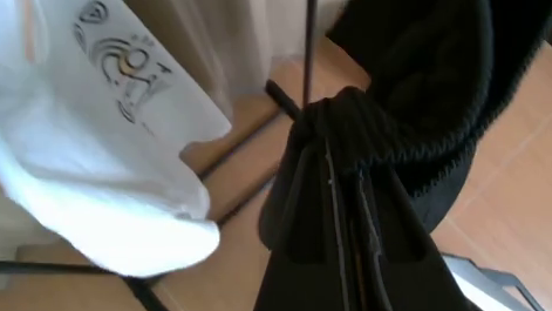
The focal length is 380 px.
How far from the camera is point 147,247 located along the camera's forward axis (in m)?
0.46

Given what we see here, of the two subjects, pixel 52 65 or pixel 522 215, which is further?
pixel 522 215

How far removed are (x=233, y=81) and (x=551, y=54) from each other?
47.94 inches

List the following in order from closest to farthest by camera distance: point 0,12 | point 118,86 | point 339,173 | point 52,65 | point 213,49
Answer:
1. point 339,173
2. point 0,12
3. point 52,65
4. point 118,86
5. point 213,49

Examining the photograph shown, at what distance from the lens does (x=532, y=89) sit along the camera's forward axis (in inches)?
53.33

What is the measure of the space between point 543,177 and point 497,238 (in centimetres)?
28.6

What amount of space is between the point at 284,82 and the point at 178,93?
0.70 m

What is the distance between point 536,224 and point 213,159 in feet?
3.65

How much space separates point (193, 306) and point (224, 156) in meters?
0.48

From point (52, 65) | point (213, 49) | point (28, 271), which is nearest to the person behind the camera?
point (52, 65)

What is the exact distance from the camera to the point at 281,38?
1.28m

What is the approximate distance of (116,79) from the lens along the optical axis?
606 mm

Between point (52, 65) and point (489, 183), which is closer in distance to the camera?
point (52, 65)

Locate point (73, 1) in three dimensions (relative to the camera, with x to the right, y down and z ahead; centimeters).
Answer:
(-23.1, -17.6, 46.5)

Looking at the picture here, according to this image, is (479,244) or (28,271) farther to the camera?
(479,244)

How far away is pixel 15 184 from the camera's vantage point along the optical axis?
26.2 centimetres

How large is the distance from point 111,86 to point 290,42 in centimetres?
82.8

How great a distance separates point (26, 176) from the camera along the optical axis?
0.27 meters

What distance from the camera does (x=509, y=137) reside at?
1303 millimetres

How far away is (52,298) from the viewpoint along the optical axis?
4.042 feet

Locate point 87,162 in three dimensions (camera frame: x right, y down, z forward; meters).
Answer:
(-0.180, 0.007, 0.385)

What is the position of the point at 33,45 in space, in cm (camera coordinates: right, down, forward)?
(-19.8, -9.1, 33.6)

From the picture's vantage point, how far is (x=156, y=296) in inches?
47.79
